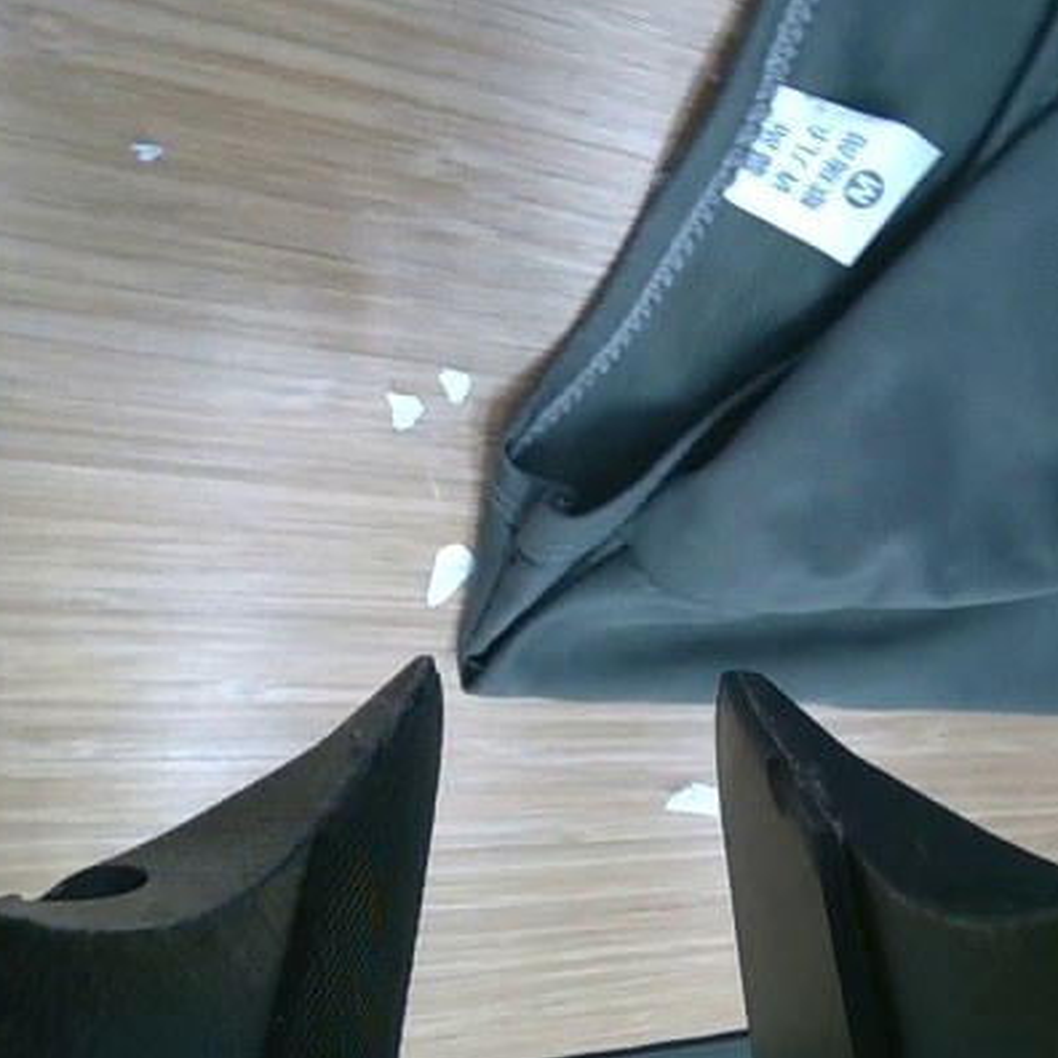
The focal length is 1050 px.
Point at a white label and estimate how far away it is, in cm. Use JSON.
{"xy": [829, 172], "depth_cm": 18.2}
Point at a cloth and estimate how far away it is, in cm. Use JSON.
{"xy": [917, 476], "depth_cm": 23.3}
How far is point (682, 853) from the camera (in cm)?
31.9
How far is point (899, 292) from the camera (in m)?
0.201
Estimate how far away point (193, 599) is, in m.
0.206
